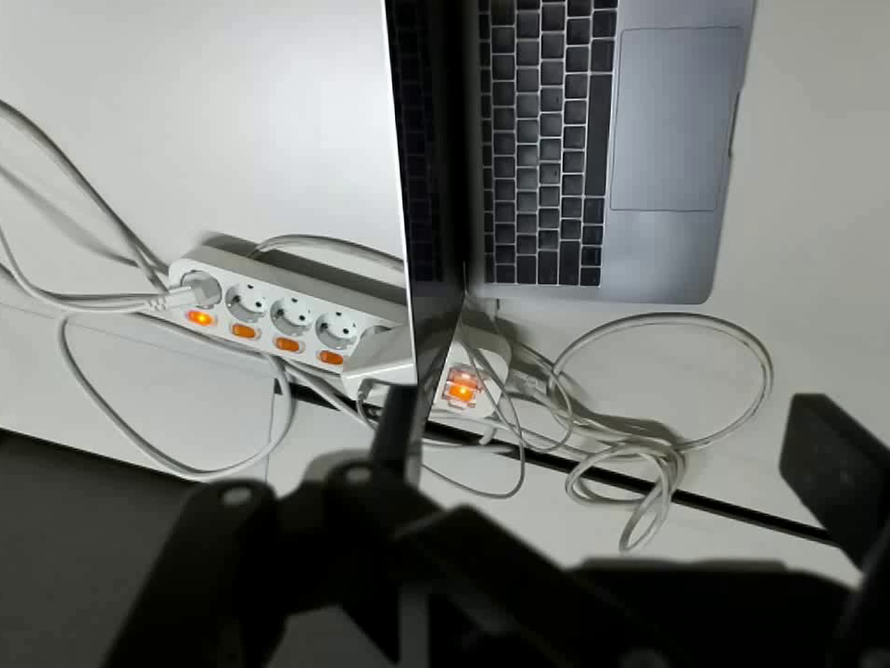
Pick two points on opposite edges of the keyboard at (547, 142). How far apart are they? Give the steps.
Real size ~ 9.9 cm
Edges: (483, 142), (607, 142)
Apparent size = 607 - 483 = 124 px
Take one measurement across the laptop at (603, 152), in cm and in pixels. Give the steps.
Real size ~ 20.5 cm
Edges: (468, 152), (730, 152)
Apparent size = 730 - 468 = 262 px
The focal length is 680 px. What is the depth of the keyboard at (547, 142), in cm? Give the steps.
Distance from the camera = focal length * real size / apparent size = 680 * 9.9 / 124 = 54.3 cm
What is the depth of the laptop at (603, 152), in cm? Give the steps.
Distance from the camera = focal length * real size / apparent size = 680 * 20.5 / 262 = 53.2 cm
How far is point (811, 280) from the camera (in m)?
0.574
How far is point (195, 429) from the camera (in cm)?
75.5
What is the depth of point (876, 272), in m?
0.563
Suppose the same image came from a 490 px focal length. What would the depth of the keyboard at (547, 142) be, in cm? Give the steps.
Distance from the camera = focal length * real size / apparent size = 490 * 9.9 / 124 = 39.1 cm
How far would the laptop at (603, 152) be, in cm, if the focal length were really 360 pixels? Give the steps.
Distance from the camera = focal length * real size / apparent size = 360 * 20.5 / 262 = 28.2 cm
